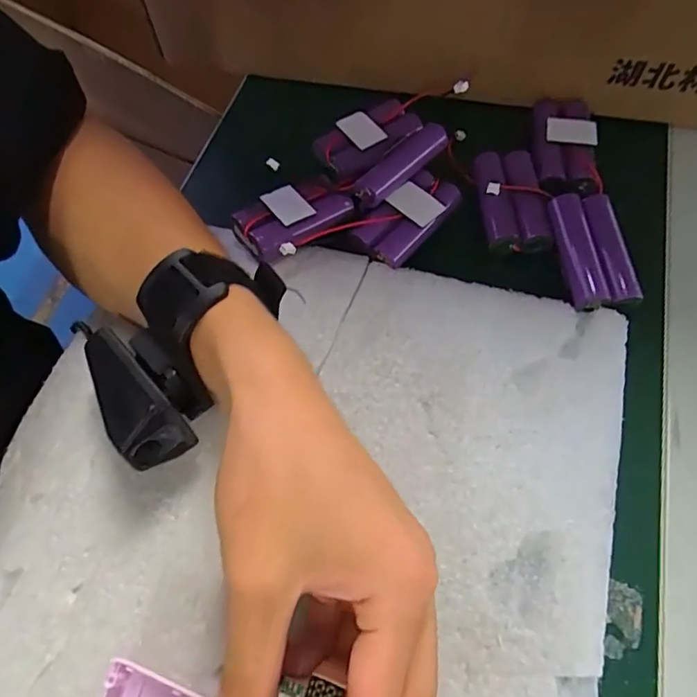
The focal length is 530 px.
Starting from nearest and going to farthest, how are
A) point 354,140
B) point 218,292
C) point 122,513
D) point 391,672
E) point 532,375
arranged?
point 391,672
point 218,292
point 122,513
point 532,375
point 354,140

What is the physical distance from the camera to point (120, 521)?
236 millimetres

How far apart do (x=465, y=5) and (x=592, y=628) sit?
0.32 meters

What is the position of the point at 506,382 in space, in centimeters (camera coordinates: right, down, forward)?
(7.8, 1.7, 26.0)

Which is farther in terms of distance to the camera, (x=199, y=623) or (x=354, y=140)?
(x=354, y=140)

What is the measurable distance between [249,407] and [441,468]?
0.346ft

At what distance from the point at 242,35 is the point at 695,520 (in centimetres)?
46.0

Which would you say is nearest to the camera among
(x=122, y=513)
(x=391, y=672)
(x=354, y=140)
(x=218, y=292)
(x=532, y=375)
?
(x=391, y=672)

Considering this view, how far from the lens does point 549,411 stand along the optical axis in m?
0.25

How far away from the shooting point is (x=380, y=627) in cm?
16.0

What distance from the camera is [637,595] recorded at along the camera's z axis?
0.741ft

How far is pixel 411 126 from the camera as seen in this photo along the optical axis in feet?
1.11

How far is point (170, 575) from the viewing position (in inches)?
8.96

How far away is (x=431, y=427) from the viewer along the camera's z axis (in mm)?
253

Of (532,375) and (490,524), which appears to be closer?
(490,524)

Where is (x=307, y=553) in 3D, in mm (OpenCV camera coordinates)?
(-13, 63, 162)

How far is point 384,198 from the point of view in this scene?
1.016 feet

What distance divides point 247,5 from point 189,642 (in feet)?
1.36

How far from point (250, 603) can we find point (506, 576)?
11.7cm

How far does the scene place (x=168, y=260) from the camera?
0.22 meters

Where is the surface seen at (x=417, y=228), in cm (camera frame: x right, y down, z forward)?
(3.9, -6.9, 30.1)

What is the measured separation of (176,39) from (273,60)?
0.09 meters

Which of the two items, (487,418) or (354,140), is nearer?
(487,418)
